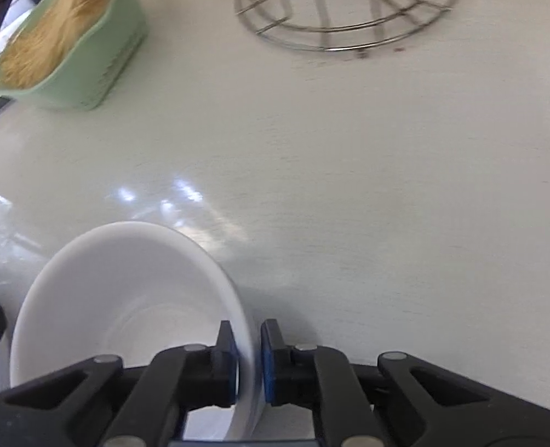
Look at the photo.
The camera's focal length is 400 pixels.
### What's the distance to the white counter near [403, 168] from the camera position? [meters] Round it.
About 0.20m

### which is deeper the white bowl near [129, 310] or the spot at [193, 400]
The white bowl near [129, 310]

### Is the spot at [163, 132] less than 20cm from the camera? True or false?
False

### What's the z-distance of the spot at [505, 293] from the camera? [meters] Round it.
About 0.16m

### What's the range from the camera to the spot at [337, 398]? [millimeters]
About 72mm

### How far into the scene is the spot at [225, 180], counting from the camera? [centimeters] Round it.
About 23cm

